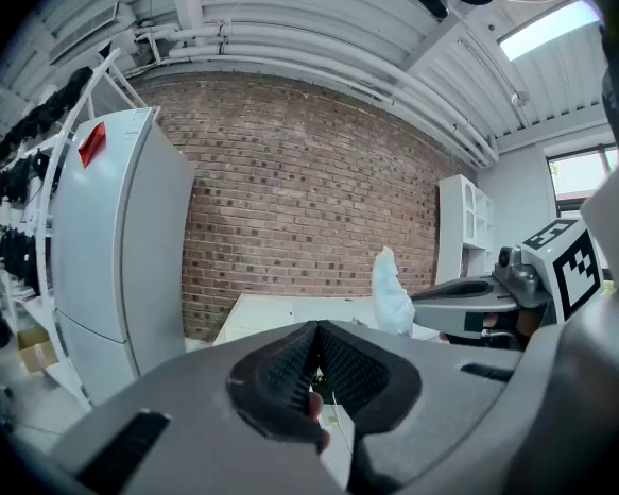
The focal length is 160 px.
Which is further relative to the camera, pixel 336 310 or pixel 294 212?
pixel 294 212

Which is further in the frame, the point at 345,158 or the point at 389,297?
the point at 345,158

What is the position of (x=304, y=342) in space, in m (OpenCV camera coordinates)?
(-0.003, 0.058, 0.090)

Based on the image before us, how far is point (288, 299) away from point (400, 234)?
43.39 inches

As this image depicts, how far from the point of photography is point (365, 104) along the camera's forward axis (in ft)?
3.940

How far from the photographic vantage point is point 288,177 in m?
1.066

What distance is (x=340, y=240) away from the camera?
1.173 metres

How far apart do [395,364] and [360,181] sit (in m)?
1.347

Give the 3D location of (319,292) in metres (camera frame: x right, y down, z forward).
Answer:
(0.069, 0.330, 1.146)

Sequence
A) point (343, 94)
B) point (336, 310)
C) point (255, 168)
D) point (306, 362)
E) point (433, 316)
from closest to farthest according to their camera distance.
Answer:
point (306, 362) → point (433, 316) → point (336, 310) → point (255, 168) → point (343, 94)

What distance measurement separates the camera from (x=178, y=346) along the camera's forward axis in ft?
2.539

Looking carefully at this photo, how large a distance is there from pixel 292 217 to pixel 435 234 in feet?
4.994

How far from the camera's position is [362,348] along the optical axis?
0.067 metres

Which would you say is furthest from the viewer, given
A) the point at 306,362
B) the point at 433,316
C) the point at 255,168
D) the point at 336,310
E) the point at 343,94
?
the point at 343,94

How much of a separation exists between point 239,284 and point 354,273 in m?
0.835

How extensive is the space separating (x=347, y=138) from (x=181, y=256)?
151.0cm

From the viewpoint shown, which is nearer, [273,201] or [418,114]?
[273,201]

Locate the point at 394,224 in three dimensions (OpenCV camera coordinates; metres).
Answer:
(0.745, -0.199, 1.298)

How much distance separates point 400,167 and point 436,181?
1.977 feet

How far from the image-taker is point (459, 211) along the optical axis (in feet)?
3.902

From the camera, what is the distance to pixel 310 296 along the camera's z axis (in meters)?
1.131

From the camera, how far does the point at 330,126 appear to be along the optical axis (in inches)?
44.35

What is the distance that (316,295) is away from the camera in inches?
45.00
